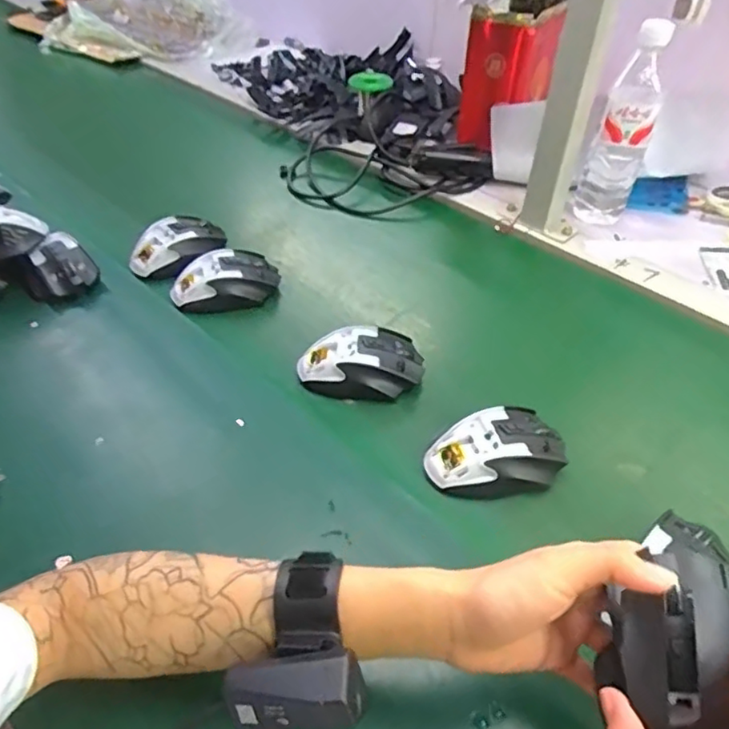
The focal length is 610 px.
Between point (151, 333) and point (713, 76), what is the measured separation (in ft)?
2.367

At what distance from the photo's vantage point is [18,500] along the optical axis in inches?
18.69

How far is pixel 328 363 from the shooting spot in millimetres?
568

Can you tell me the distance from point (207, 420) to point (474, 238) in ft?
1.382

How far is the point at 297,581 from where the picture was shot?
32.3 centimetres

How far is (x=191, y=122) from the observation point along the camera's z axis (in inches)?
55.04

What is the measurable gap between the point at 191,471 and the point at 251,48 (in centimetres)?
97.8

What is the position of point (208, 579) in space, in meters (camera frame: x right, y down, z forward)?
(-0.089, 0.122, 0.340)

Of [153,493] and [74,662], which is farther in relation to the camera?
[153,493]

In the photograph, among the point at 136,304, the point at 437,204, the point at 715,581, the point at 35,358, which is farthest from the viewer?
the point at 437,204

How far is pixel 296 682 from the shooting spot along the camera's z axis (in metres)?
0.291

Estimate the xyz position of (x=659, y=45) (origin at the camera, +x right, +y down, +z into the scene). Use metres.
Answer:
(0.309, -0.334, 0.660)

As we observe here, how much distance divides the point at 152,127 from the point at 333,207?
3.144 feet

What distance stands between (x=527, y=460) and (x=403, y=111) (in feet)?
2.282

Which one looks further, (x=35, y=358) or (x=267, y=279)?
(x=267, y=279)

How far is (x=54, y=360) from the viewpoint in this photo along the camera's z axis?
589mm

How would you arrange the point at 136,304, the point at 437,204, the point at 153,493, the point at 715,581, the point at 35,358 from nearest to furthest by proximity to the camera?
the point at 715,581
the point at 153,493
the point at 35,358
the point at 136,304
the point at 437,204

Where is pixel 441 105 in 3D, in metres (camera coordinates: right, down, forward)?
(0.121, -0.407, 0.977)

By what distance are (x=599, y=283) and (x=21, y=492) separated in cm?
68.7

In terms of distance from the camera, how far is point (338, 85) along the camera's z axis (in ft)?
3.424

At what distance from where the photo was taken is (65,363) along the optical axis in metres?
0.586

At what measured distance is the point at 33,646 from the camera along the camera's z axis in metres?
0.314

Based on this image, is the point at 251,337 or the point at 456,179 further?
the point at 456,179
